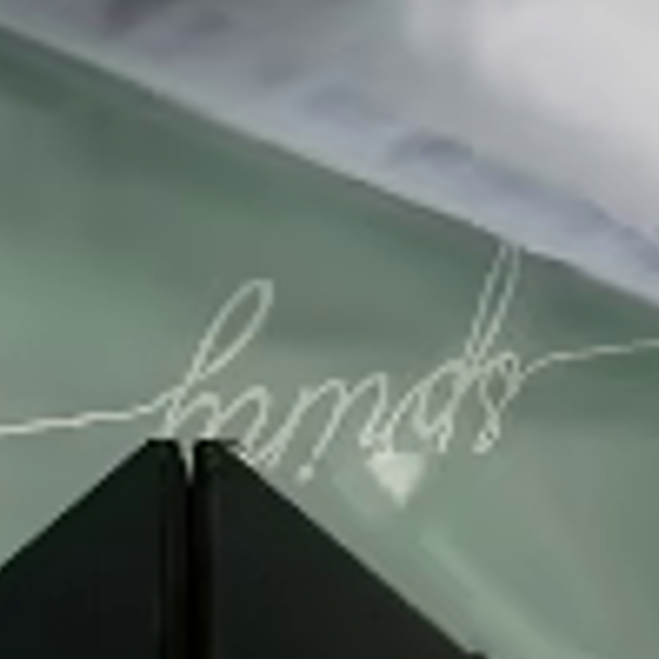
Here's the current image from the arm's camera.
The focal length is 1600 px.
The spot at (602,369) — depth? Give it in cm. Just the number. 36.3
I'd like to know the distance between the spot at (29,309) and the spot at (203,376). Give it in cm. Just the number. 3.9
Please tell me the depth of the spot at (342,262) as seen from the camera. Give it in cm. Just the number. 31.3
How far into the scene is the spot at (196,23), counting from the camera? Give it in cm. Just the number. 28.4
